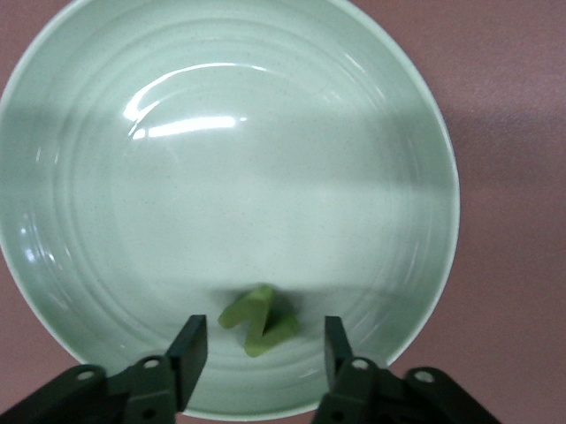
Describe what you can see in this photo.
A round, glossy dish sits on a plain reddish-brown surface, with a small green piece shaped like a bent zigzag lying in it. Two black gripper fingers reach in from the bottom of the view, one on each side of the piece. Bright light reflects off the dish.
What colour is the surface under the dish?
The surface is a dull reddish brown.
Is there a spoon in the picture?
No, there isn't one.
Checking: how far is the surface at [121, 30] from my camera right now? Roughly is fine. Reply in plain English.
139mm from the camera.
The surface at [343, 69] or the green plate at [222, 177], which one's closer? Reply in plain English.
Pretty sure it's the surface at [343, 69].
